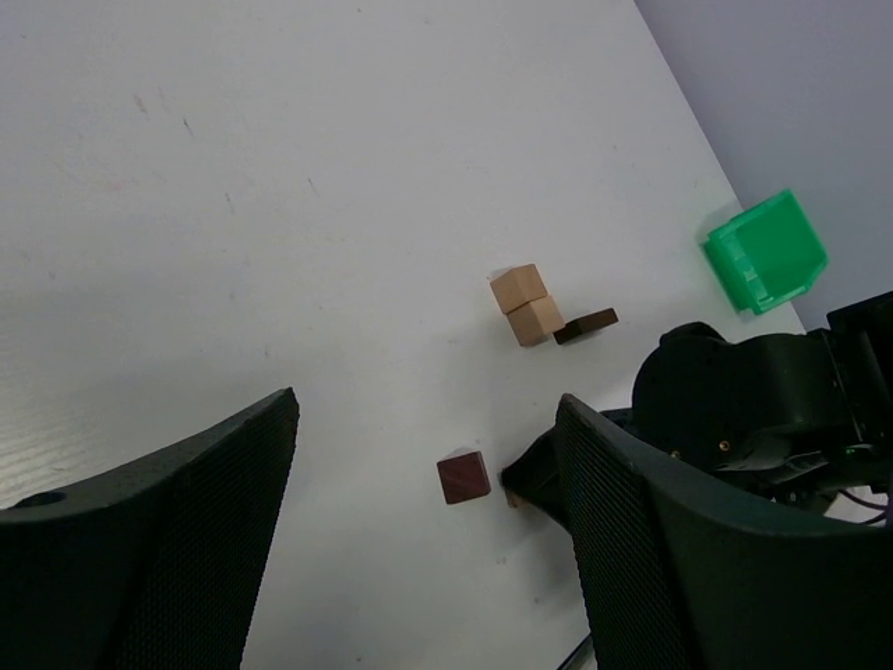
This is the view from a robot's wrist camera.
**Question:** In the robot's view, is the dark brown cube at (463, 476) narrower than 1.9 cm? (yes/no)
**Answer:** No

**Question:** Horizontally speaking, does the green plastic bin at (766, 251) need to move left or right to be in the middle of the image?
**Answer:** Left

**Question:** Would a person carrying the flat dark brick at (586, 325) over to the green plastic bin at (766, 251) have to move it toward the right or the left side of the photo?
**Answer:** Right

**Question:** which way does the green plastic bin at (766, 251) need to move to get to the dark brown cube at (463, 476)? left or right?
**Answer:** Left

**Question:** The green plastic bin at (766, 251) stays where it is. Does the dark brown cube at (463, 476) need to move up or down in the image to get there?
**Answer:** Up

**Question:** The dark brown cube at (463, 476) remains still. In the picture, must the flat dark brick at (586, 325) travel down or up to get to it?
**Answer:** Down

